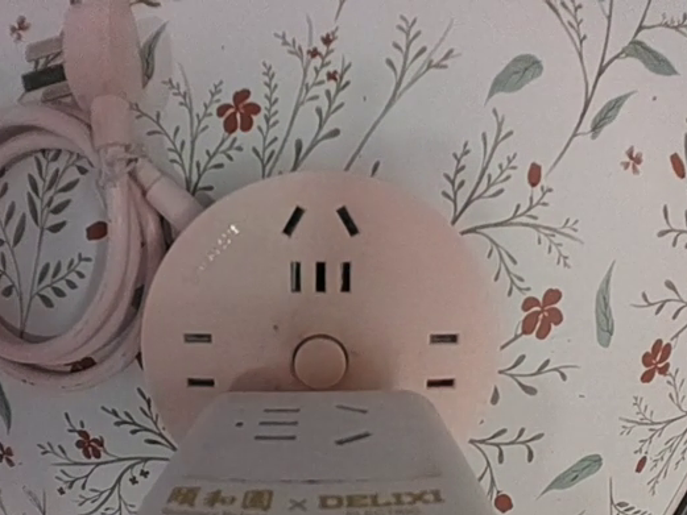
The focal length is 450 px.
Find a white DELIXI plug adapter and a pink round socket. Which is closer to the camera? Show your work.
White DELIXI plug adapter: at (305, 513), depth ≈ 5.7 cm
Pink round socket: at (340, 257), depth ≈ 11.2 cm
Comparison: 5.7 < 11.2
Closer to the camera: white DELIXI plug adapter
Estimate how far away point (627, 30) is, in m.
0.12
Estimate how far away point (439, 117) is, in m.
0.13
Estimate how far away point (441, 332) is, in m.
0.12
